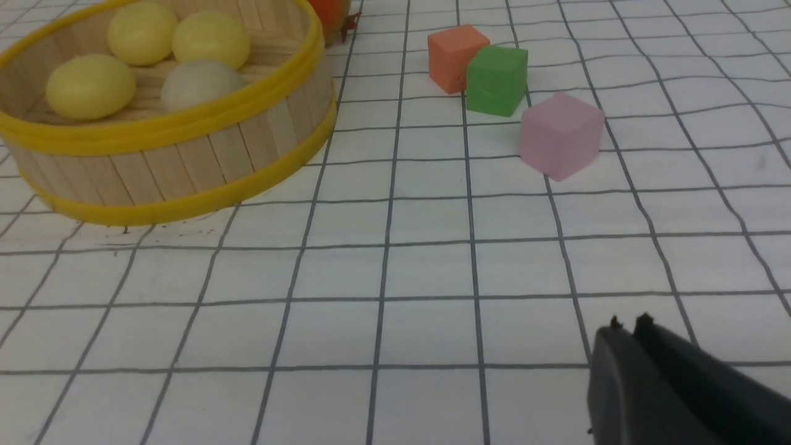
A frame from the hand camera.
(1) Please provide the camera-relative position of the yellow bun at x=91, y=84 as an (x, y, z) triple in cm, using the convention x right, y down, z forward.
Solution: -20.9, -9.8, 37.3
